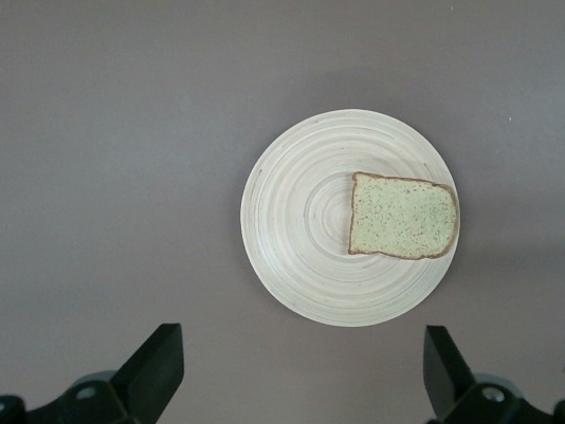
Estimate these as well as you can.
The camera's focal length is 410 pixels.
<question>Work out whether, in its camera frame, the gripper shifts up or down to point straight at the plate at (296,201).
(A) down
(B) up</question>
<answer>B</answer>
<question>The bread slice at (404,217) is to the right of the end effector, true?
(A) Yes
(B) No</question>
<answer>A</answer>
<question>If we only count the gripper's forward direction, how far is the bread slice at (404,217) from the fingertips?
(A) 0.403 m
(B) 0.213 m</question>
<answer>A</answer>
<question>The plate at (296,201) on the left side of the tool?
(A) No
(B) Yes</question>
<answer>B</answer>
